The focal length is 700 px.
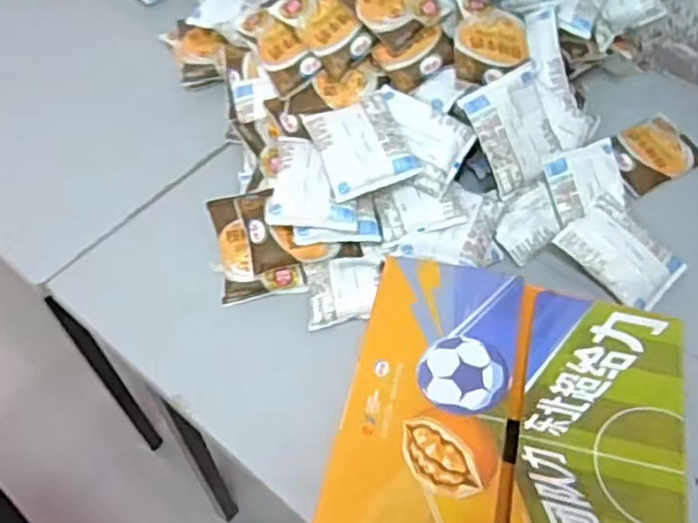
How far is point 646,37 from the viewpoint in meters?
0.981

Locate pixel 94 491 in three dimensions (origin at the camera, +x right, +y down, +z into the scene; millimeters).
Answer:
(-507, 459, 1400)

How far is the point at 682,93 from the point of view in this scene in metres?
0.976

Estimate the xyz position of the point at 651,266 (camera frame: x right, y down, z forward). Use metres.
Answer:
(0.338, 0.005, 0.785)

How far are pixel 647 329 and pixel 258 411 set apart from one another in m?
0.441

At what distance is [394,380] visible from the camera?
24.09 inches

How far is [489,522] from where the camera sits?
21.07 inches

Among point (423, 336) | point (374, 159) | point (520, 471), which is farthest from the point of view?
point (374, 159)

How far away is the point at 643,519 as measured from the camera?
21.45 inches

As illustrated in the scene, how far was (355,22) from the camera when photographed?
2.702 ft

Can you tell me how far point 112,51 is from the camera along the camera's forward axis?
3.739 ft

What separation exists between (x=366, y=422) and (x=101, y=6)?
2.850ft

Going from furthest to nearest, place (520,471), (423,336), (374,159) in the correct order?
(374,159)
(423,336)
(520,471)

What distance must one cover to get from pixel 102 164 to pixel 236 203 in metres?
0.508

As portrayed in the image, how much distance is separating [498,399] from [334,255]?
0.265 m

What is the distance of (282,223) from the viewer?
0.750m

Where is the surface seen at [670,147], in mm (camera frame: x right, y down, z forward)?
(403, -143, 881)

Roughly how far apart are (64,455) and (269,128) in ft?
3.120

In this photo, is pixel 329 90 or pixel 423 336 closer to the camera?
pixel 423 336

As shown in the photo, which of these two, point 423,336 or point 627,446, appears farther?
point 423,336

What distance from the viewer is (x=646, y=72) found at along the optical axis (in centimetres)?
100.3

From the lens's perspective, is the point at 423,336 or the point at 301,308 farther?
the point at 301,308

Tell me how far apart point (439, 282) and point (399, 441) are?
0.538 feet
